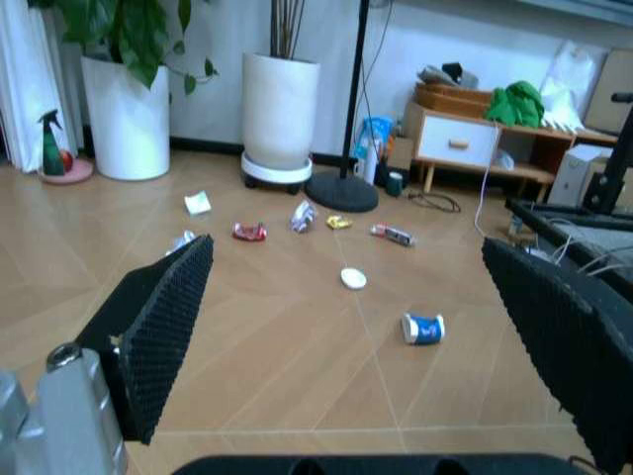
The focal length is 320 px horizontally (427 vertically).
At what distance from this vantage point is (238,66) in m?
1.995

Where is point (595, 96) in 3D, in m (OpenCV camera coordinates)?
(1.969, -0.749, 2.214)

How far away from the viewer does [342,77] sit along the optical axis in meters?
2.074

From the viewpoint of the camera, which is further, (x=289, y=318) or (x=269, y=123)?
(x=269, y=123)

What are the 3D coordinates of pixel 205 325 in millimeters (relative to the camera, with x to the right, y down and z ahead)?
(-310, 183, 916)

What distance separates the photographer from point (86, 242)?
3.748 feet

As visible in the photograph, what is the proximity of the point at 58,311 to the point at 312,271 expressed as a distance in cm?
77.0

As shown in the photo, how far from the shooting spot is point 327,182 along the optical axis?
6.004ft

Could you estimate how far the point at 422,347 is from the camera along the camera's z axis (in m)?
0.960

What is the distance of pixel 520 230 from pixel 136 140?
6.501 ft

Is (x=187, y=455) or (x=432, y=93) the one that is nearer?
(x=187, y=455)

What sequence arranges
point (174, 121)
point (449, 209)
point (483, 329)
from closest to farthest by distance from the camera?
1. point (483, 329)
2. point (449, 209)
3. point (174, 121)

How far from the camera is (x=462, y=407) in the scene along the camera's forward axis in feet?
2.670

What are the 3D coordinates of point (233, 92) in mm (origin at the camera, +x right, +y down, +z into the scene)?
(-509, -704, 2040)

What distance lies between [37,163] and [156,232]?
77.9cm

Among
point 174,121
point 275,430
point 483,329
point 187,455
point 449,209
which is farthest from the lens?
point 174,121

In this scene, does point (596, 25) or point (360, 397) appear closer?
point (360, 397)

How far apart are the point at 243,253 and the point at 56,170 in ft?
3.294

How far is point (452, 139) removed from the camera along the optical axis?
1.913m

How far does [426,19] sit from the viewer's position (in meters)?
1.993

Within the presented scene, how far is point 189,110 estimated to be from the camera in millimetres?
2050

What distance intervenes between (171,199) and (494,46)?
6.856 ft

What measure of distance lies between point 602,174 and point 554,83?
78.1 cm
